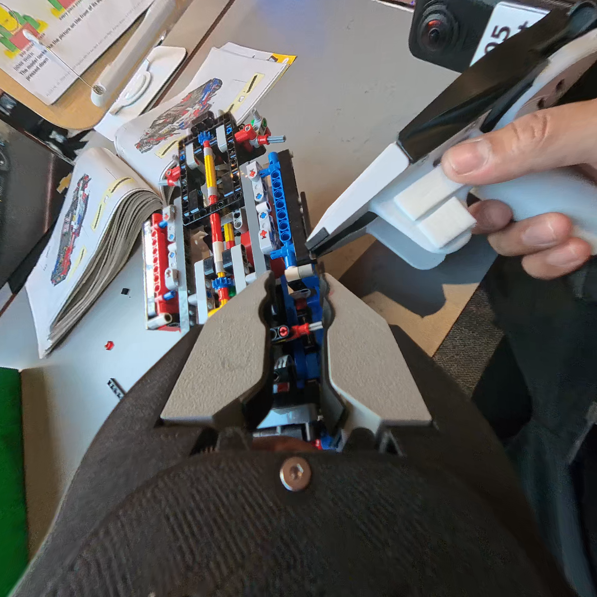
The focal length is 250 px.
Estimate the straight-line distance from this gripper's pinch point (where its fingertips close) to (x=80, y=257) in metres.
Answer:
0.35

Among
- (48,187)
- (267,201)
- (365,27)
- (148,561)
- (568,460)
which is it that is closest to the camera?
(148,561)

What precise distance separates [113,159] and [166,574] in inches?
19.03

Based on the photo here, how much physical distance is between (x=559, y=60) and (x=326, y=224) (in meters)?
0.11

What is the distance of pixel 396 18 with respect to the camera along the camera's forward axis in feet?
0.91

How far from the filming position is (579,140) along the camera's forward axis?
9.4 centimetres

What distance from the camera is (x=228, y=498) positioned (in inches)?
1.83

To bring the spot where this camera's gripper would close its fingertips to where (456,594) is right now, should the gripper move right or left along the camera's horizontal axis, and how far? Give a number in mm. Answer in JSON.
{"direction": "right", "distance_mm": 24}

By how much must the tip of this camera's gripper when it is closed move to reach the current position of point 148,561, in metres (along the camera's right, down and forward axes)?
(-0.024, 0.057, -0.113)

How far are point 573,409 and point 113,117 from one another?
813mm

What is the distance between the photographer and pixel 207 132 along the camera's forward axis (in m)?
0.20

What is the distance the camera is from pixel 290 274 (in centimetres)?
14.2

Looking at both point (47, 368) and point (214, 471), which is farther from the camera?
point (47, 368)

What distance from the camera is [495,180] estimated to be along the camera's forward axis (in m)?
0.11

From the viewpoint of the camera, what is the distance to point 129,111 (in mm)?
490

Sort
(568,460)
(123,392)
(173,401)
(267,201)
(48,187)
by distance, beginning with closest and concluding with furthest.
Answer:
(173,401) → (267,201) → (568,460) → (123,392) → (48,187)

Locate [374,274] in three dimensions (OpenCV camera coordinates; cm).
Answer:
(6.0, -1.9, 19.8)

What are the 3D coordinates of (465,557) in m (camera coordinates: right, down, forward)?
(0.027, 0.041, 0.040)

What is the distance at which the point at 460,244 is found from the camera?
0.12 meters

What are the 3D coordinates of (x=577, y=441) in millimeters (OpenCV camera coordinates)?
(210, 107, 189)

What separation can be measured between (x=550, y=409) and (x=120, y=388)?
40.8 cm

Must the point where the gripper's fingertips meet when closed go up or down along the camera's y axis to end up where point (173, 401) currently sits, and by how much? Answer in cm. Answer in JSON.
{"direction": "down", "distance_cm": 4.3}

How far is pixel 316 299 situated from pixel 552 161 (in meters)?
0.12

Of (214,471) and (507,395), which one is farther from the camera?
(507,395)

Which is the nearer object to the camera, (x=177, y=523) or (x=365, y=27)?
(x=177, y=523)

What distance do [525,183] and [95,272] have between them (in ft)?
1.39

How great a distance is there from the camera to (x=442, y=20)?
0.15m
